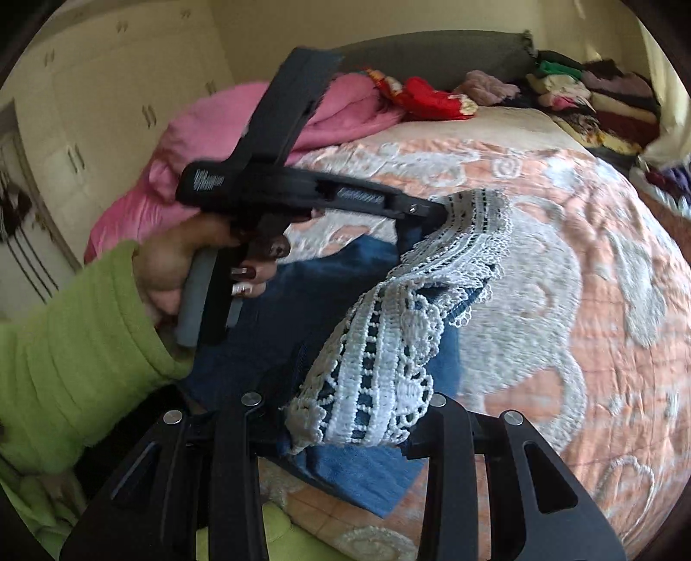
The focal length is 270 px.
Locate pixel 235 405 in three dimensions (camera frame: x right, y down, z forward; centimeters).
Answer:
(-3.4, 3.9, 7.3)

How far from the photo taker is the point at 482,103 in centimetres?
112.5

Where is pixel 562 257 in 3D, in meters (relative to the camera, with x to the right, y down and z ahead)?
(0.238, -0.028, 0.213)

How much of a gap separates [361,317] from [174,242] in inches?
5.15

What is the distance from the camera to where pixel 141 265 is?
0.462 feet

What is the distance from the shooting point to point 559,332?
0.16 m

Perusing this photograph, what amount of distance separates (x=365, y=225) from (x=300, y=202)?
0.23 m

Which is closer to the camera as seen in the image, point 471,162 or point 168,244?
point 168,244

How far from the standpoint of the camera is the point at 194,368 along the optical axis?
230 millimetres

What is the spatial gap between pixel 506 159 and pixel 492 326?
440 mm

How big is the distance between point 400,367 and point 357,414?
20mm

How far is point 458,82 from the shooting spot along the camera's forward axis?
1.31 metres

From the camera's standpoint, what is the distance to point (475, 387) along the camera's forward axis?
163mm

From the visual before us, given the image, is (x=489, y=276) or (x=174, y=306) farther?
(x=174, y=306)

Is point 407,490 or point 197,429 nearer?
point 197,429

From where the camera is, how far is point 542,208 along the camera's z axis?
294 mm

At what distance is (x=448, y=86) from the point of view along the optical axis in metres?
1.37
